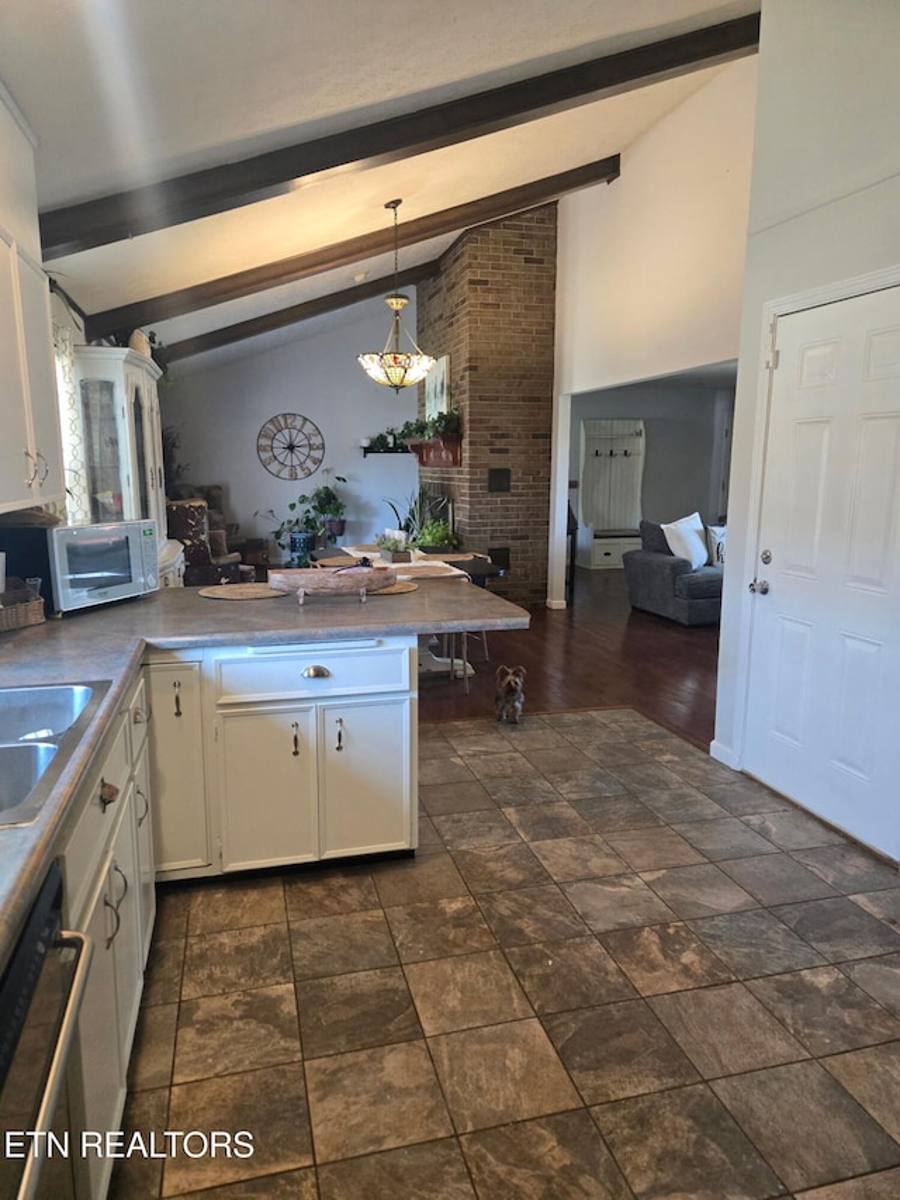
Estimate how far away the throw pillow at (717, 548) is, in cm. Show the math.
Edge pixels: (716, 525), (720, 565)
Physical size ≈ 38.0 cm
Size in the image = sqrt((720 - 716)^2 + (565 - 525)^2) = 40 px
Focal length ≈ 760 px
Depth = focal length * physical size / size in the image = 760 * 38.0 / 40 = 722.0 cm
